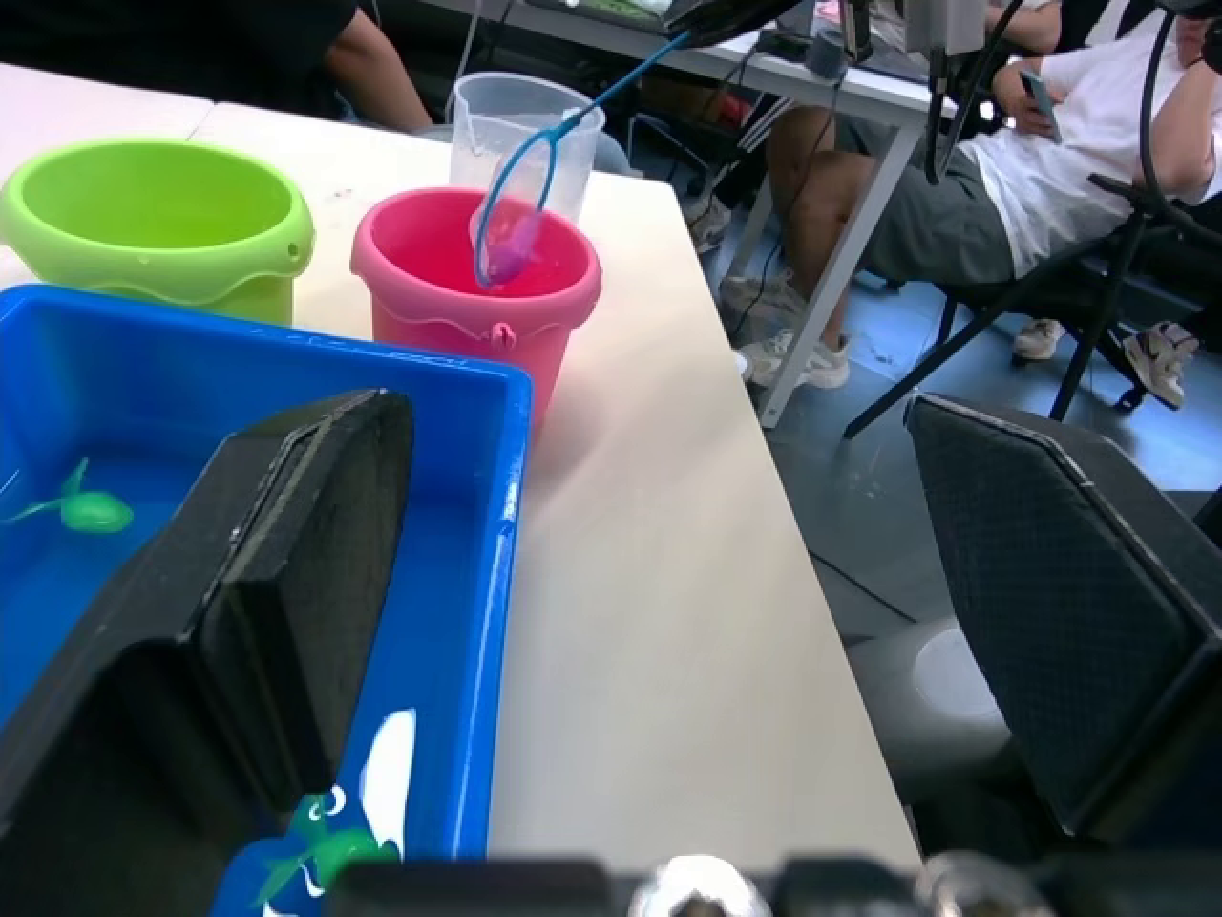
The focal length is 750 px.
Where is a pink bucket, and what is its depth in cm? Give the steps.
Pixel: (527, 325)
Edges: (359, 226), (569, 331)
Size in the image = √((569 - 359)² + (331 - 226)²) = 235 px
Actual size ≈ 9.8 cm
Depth = focal length × actual size / size in the image = 750 × 9.8 / 235 = 31.3 cm
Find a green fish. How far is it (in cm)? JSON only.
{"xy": [86, 511], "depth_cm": 27.3}
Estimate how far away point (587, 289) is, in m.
0.32
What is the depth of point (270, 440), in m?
0.07
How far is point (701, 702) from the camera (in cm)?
29.0
